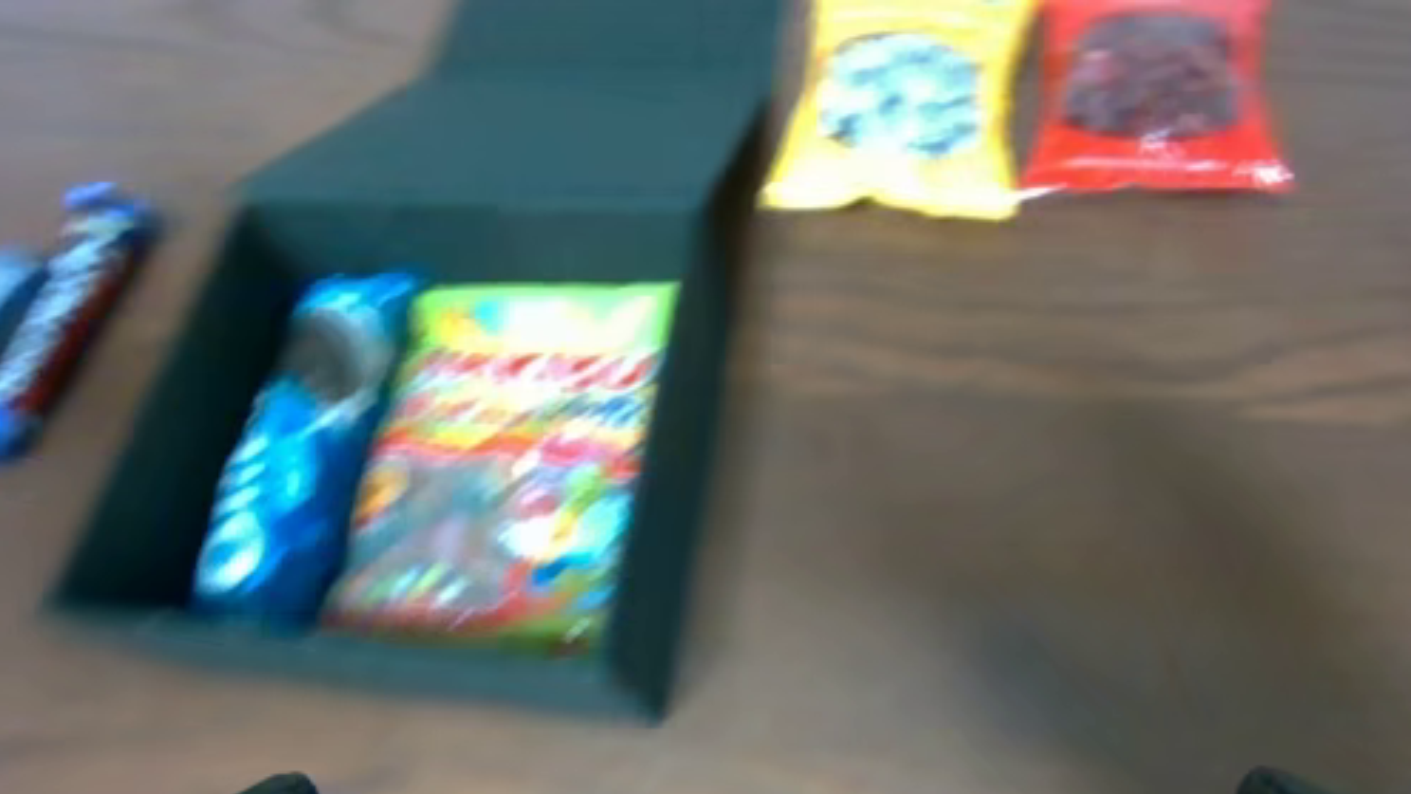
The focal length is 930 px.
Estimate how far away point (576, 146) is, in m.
0.40
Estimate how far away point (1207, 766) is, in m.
0.32
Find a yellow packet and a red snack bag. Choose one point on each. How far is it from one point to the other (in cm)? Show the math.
Yellow packet: at (894, 138), depth ≈ 42.9 cm
Red snack bag: at (1153, 89), depth ≈ 41.6 cm
Gap across the image ≈ 11.7 cm
Depth gap = 42.9 - 41.6 = 1.3 cm
Total distance = sqrt(gap across the image^2 + depth gap^2) = sqrt(11.7^2 + 1.3^2) = 11.8 cm
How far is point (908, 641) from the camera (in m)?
0.35
